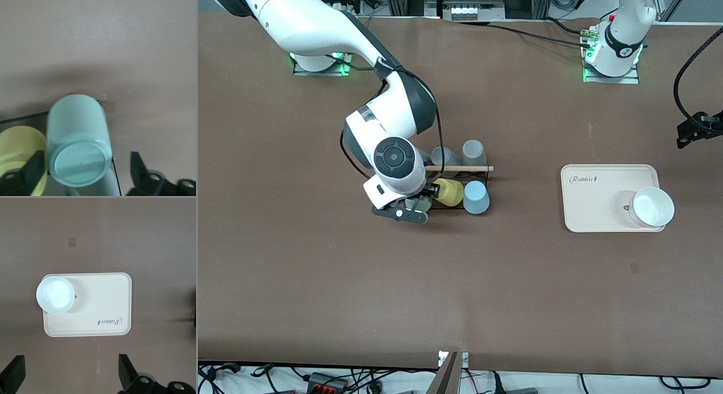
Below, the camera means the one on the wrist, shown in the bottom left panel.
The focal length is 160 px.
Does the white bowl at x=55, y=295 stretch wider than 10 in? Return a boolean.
false
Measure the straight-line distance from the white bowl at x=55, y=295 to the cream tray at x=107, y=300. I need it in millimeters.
My estimate is 180 mm.
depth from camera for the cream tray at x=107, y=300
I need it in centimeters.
About 55.1 cm from the camera.
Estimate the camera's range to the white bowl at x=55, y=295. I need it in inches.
Roughly 20.9 in.
